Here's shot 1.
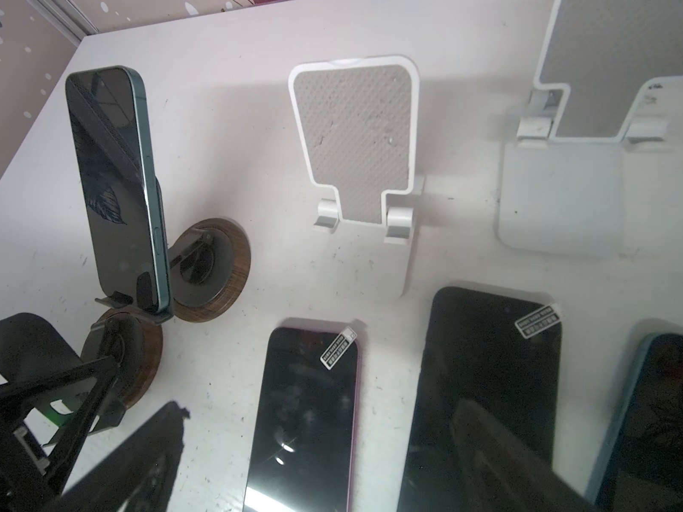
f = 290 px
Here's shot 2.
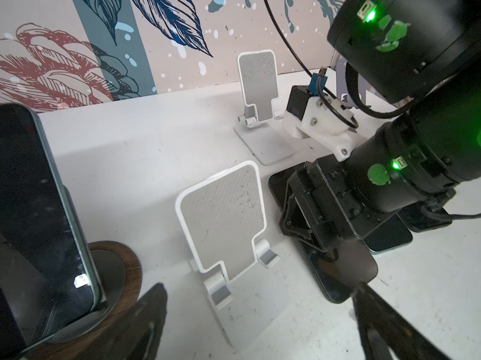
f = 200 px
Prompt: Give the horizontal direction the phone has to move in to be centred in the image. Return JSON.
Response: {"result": "right"}

